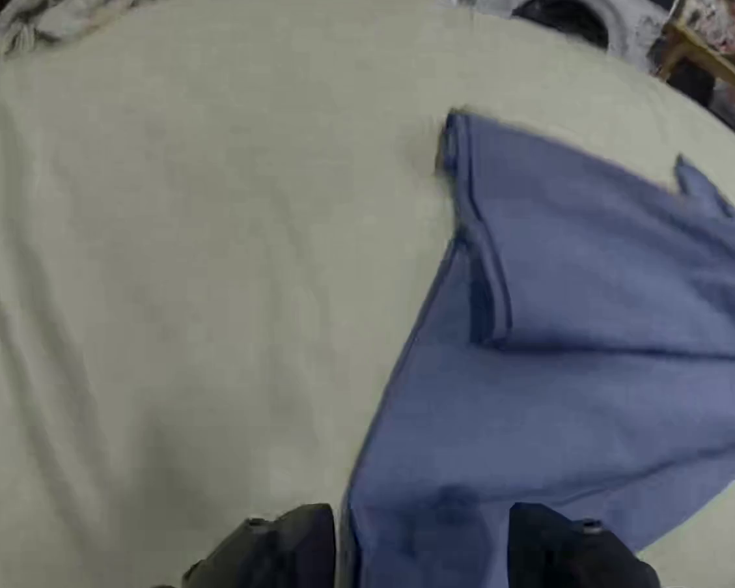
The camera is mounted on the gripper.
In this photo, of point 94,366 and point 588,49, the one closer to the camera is point 94,366.
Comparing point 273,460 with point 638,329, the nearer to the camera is point 273,460.
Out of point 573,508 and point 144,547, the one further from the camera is point 573,508.
